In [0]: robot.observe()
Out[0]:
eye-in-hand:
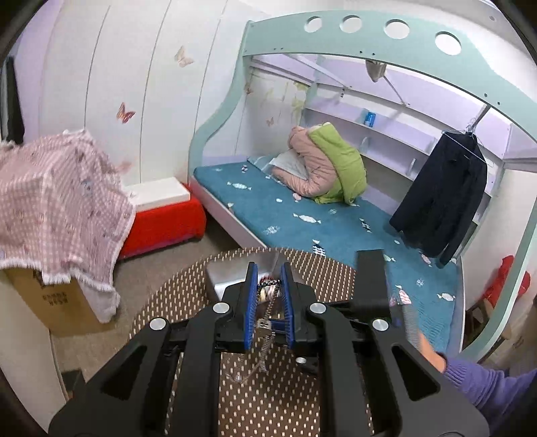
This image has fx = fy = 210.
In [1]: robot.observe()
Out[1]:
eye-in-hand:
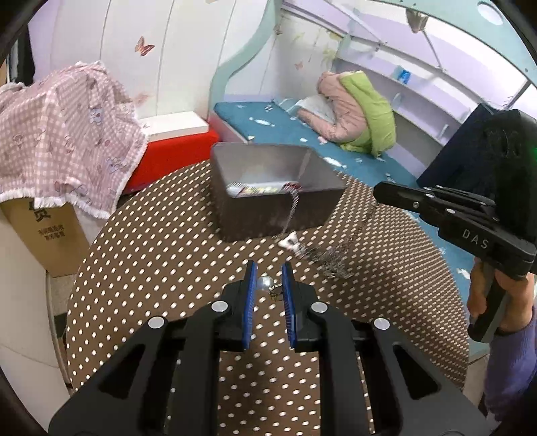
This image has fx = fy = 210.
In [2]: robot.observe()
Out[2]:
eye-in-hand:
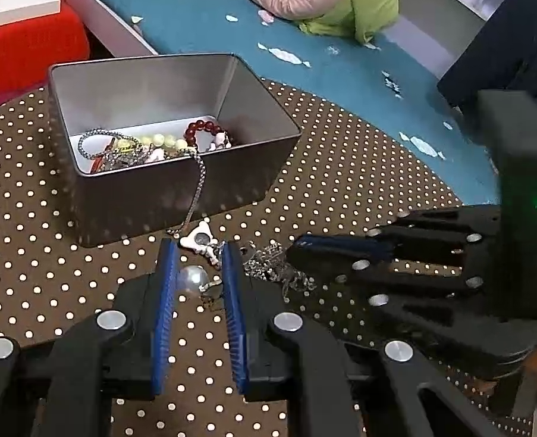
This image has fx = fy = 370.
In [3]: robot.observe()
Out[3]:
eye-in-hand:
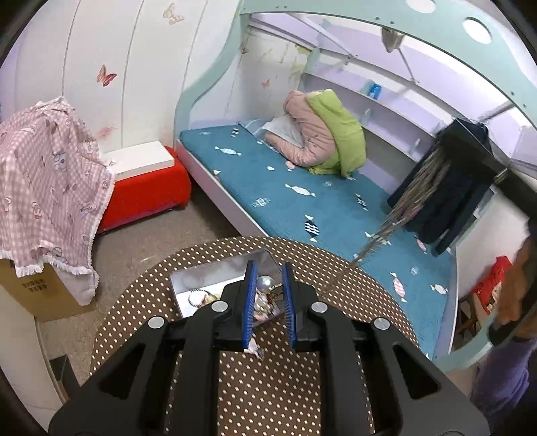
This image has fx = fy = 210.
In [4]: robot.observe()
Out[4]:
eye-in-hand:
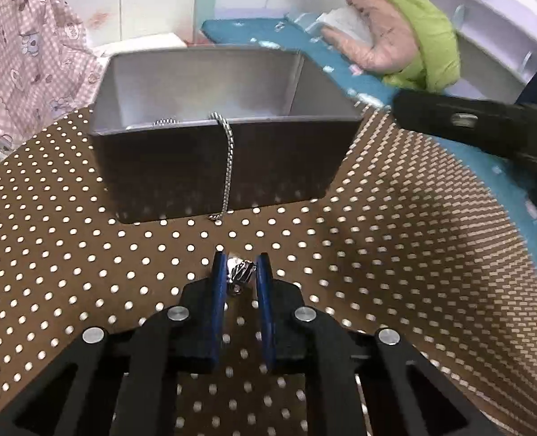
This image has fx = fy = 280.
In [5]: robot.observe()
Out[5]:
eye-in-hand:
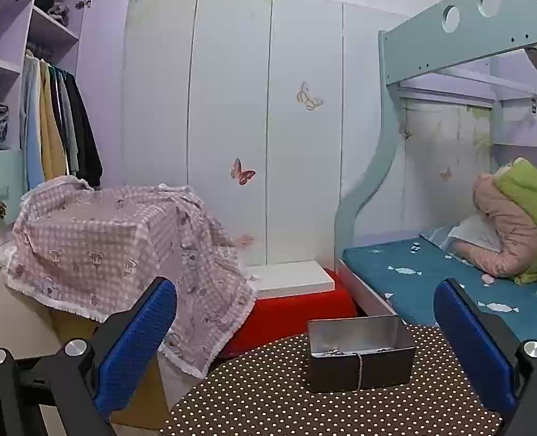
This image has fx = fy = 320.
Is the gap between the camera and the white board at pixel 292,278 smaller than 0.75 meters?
No
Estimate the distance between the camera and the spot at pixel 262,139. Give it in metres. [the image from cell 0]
1.79 meters
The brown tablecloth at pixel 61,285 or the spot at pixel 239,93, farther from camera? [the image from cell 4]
The spot at pixel 239,93
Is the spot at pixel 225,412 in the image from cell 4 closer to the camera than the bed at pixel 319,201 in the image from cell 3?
Yes
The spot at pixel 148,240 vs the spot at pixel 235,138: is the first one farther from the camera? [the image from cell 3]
No
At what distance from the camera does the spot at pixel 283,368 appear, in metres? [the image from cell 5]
0.46 meters
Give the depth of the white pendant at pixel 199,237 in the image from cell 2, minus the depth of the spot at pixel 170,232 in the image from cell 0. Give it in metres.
-0.99 meters
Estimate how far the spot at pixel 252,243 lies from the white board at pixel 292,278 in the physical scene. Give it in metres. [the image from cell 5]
0.30 meters
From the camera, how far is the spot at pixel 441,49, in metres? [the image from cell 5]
1.03 meters
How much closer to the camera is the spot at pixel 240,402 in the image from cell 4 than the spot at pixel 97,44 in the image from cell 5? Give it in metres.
1.16 meters
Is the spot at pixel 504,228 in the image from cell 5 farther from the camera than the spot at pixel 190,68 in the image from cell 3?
Yes
